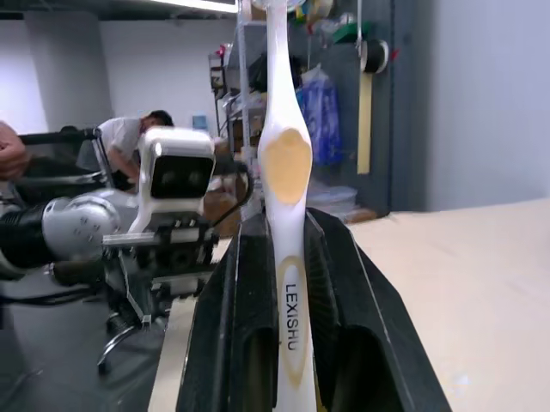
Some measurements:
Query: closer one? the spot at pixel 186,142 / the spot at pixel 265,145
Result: The spot at pixel 265,145.
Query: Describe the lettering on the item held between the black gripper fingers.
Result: The word LEXISHU is printed in dark capital letters running along the handle.
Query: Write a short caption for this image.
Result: Gripper holding a toothbrush in a workshop
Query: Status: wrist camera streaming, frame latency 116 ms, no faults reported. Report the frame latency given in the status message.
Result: 116 ms
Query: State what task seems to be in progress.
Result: Gripping and holding up a toothbrush
